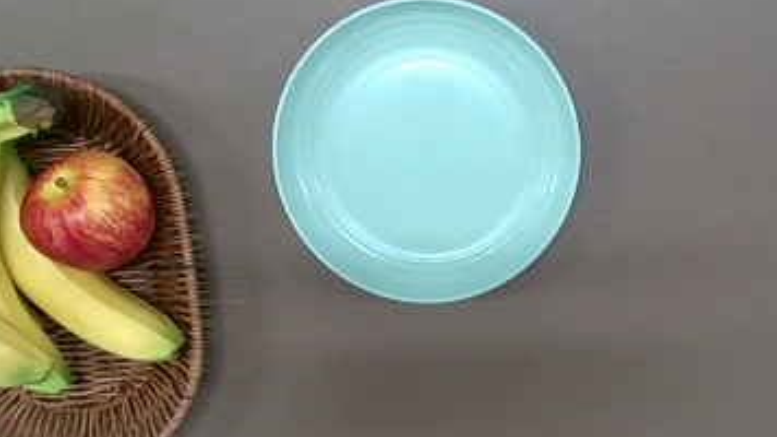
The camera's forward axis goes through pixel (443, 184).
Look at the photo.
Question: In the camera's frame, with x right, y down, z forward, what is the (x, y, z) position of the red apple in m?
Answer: [-0.218, 0.015, 0.522]

